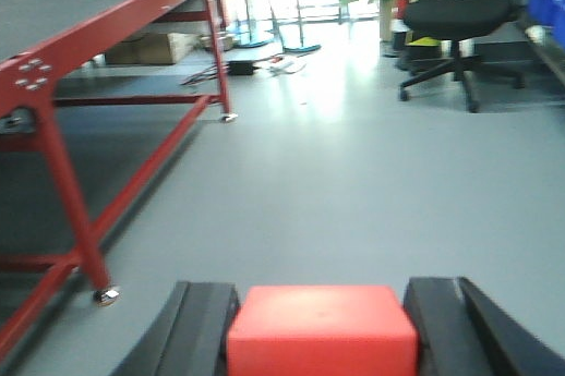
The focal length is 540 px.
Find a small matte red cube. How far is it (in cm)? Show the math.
Location: (320, 372)
Edge pixels: (227, 366), (417, 366)
Size in the image = 417 - 227 = 190 px
Physical size ~ 3.2 cm
Distance from the camera = focal length * physical size / size in the image = 540 * 3.2 / 190 = 9.1 cm
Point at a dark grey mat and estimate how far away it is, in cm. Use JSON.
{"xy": [70, 3], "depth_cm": 182.0}
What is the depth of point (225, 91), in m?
2.769
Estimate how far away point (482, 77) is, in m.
2.987
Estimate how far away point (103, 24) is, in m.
1.610
